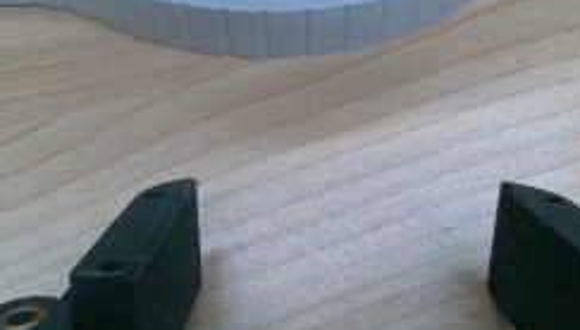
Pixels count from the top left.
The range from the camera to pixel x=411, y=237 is 0.111 m.
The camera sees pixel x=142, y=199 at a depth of 0.085 m.
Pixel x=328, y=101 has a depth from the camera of 0.131 m.
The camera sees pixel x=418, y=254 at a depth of 0.109 m.
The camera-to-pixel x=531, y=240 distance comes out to 0.080 m.
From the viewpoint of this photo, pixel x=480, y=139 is 0.124 m away.
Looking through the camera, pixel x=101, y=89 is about 0.133 m away.
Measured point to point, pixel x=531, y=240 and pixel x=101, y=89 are 0.106 m apart.
